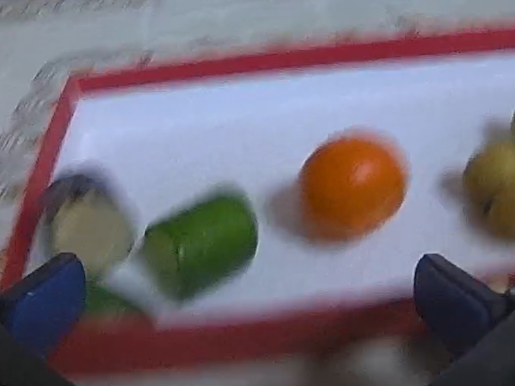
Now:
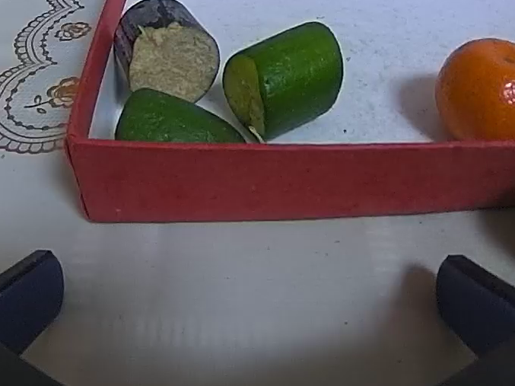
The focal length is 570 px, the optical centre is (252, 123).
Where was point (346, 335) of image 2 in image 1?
out of view
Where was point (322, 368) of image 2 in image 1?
out of view
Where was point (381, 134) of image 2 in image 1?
[295, 279]
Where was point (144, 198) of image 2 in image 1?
[71, 366]
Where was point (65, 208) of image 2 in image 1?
hidden
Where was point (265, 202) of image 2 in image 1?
[178, 364]
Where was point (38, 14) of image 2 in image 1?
out of view
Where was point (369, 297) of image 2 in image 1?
out of view
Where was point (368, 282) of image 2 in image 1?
out of view
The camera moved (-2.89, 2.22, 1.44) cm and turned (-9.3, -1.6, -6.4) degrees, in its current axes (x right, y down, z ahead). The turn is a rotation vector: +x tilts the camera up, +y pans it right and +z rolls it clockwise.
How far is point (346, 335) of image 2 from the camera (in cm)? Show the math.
Match in image 1: out of view, so can't triangulate
Estimated depth ≈ 13.8 cm
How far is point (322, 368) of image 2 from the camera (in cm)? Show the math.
Match in image 1: out of view, so can't triangulate
Estimated depth ≈ 13.0 cm
